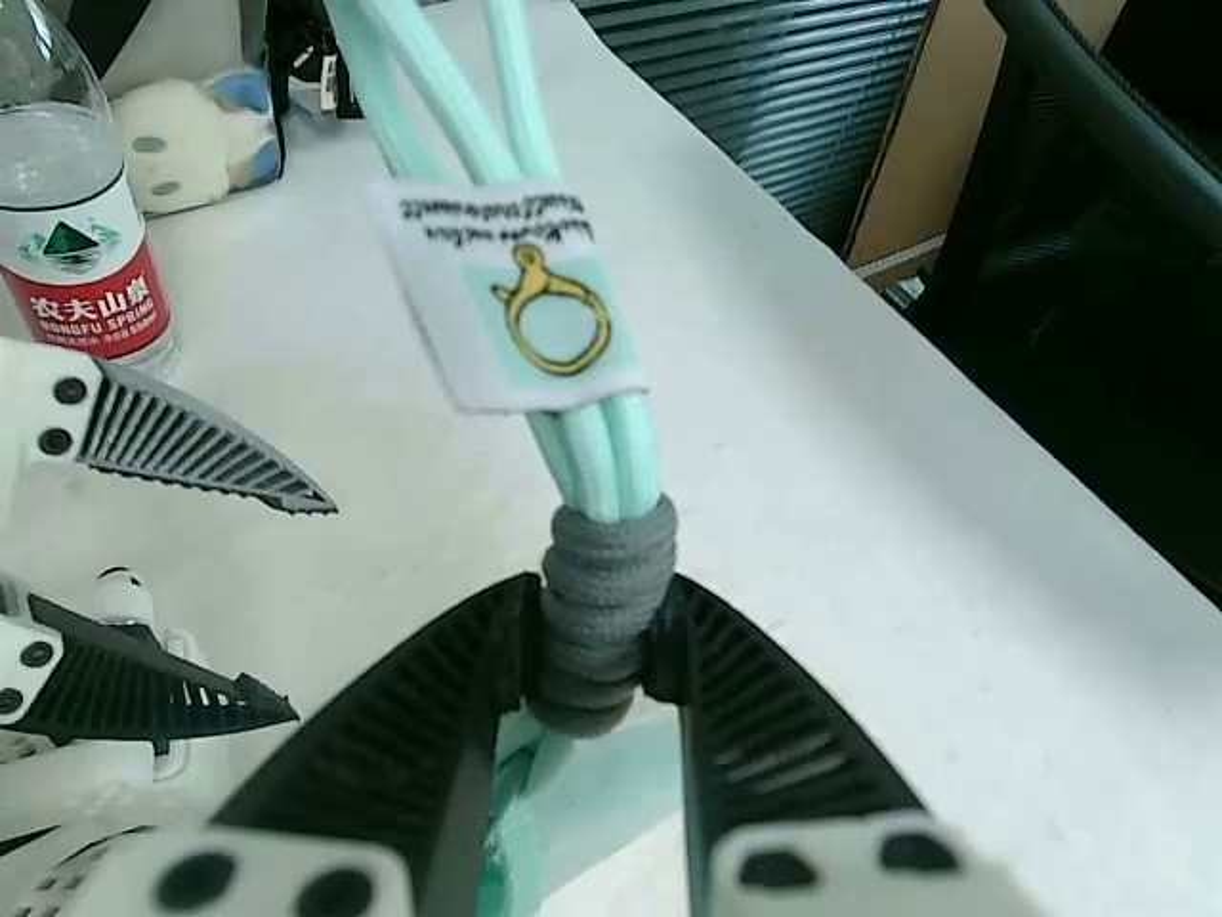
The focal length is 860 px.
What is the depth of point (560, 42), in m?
0.708
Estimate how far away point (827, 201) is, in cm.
134.4
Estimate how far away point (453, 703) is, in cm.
10.4
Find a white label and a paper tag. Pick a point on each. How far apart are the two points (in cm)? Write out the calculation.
White label: at (79, 243), depth: about 34.3 cm
Paper tag: at (499, 268), depth: about 11.1 cm
Offset in the image plane: about 21.1 cm
Depth offset = 34.3 - 11.1 = 23.2 cm
Distance = sqrt(offset in the image plane^2 + depth offset^2) = sqrt(21.1^2 + 23.2^2) = 31.4 cm
